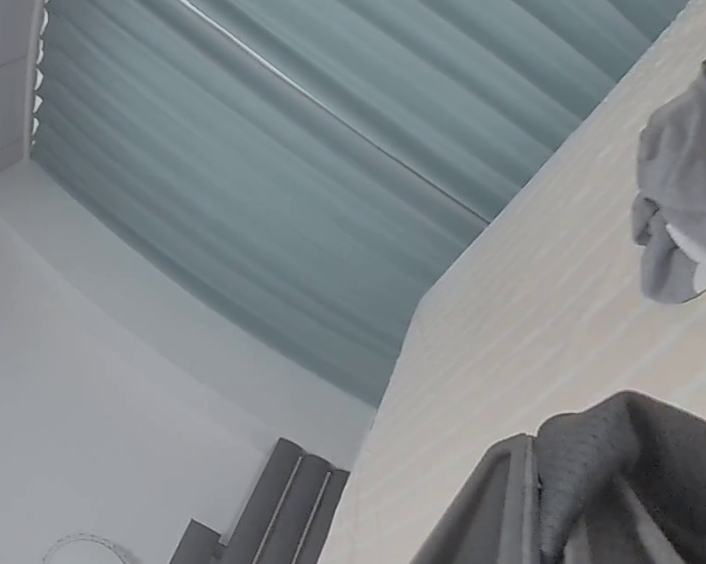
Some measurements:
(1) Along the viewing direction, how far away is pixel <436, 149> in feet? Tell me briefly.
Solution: The depth is 5.9 feet.
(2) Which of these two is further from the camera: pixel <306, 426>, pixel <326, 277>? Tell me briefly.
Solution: Pixel <306, 426> sits farther back.
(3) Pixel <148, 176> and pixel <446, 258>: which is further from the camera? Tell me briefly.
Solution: Pixel <148, 176> is further away.
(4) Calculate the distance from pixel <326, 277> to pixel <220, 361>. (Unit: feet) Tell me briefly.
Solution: They're about 3.0 feet apart.
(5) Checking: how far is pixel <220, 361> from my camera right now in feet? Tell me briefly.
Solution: Pixel <220, 361> sits about 9.5 feet away.
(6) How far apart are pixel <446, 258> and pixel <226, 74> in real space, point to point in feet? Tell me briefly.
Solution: I get 4.2 feet.
